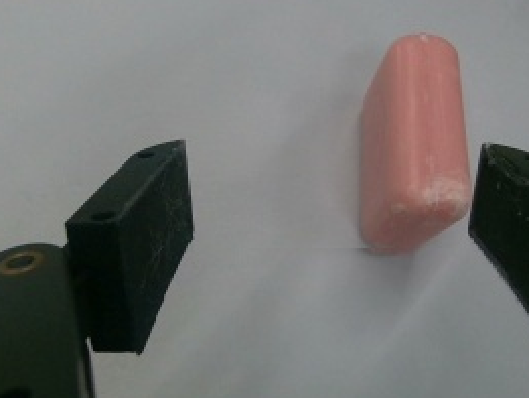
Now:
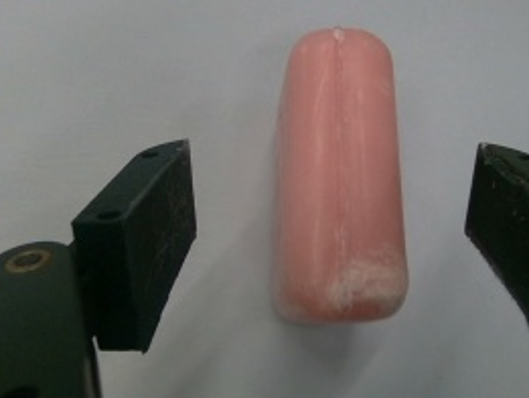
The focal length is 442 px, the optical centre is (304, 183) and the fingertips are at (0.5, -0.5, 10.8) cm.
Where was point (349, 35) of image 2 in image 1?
[431, 40]
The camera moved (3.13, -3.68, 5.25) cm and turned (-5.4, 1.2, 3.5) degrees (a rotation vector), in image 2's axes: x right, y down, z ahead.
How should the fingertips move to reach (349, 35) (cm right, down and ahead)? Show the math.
In image 1: (431, 40)
Lens distortion: small
With the camera's turn undone = (431, 40) rotated by (5.4, -1.2, -3.5) degrees = (415, -14)
Shift in x = 415 - 349 = 66 px
Pixels from centre = 415 - 304 = 111 px
Depth = (focal length * move right - pixels from centre * move ahead) / shift = (442 * 3.13 - 111 * 5.25) / 66 = (1383.46 - 582.75) / 66 = 800.71 / 66 = 12.1 cm
Right of the camera = (x - centre x) * depth / focal length = (349 - 304) * 12.1 / 442 = 1.2 cm
Down from the camera = (y - centre y) * depth / focal length = (35 - 183) * 12.1 / 442 = -4.1 cm
Offset = (right, down, depth) - fingertips = (1.2, -4.1, 12.1) - (0.5, -0.5, 10.8) = (0.7, -3.6, 1.3) cm
Is that point where the fingertips would close? no
